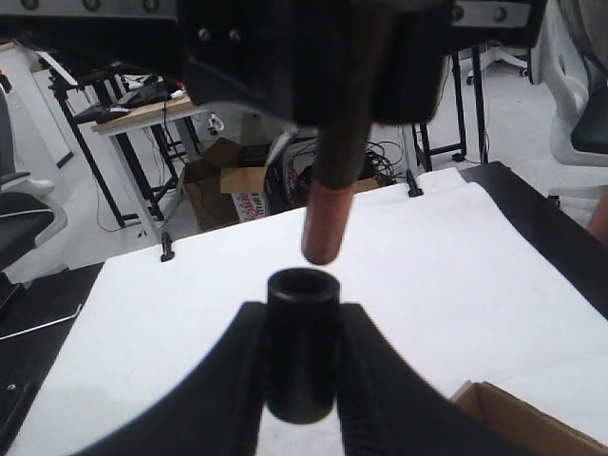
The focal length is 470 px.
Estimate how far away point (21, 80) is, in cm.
344.1
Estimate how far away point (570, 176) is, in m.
2.068
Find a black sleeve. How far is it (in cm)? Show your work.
Position in the image: (301, 348)
Endpoints: (299, 424), (304, 268)
Size in the image = √((304 − 299)² + (424 − 268)²) = 156 px
Actual size ≈ 3.6 cm
Distance from the camera = focal length × actual size ÷ size in the image = 470 × 3.6 ÷ 156 = 10.8 cm
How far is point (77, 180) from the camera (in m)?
3.687
